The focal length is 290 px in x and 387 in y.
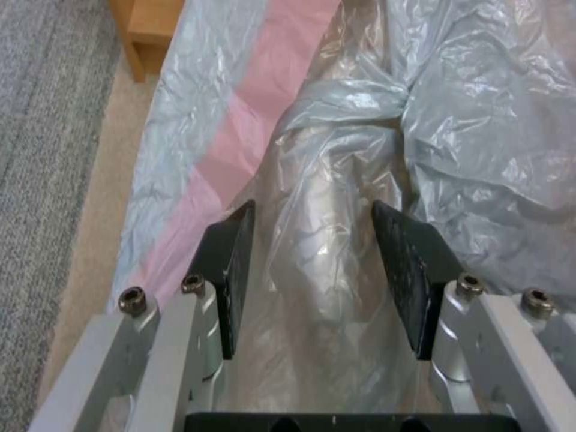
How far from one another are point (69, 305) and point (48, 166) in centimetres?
15.3

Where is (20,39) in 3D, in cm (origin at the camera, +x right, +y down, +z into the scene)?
(-41.2, -20.3, 44.9)

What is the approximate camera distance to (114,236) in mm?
371

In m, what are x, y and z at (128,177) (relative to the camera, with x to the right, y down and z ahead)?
(-0.218, -0.039, 0.398)

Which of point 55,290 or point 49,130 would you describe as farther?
point 49,130

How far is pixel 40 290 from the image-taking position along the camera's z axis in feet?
1.125

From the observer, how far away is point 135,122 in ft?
1.397

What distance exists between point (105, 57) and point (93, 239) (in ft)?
0.766

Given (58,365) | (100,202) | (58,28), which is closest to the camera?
(58,365)

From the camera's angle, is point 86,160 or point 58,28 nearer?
point 86,160

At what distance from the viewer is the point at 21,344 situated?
0.322m

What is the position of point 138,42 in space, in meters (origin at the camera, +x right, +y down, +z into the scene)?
(-0.211, -0.184, 0.413)

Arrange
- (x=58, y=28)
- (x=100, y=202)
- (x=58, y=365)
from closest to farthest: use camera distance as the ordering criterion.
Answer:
(x=58, y=365), (x=100, y=202), (x=58, y=28)

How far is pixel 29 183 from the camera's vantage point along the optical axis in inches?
14.96

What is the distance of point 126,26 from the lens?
38.9cm

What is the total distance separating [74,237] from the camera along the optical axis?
1.206 ft

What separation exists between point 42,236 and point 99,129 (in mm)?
130

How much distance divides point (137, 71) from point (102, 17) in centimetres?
12.9

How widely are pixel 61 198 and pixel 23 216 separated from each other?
0.044 meters

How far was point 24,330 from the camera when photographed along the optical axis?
0.327 m

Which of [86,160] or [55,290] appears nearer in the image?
[55,290]

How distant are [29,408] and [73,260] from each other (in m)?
0.122

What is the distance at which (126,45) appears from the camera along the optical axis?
0.403m
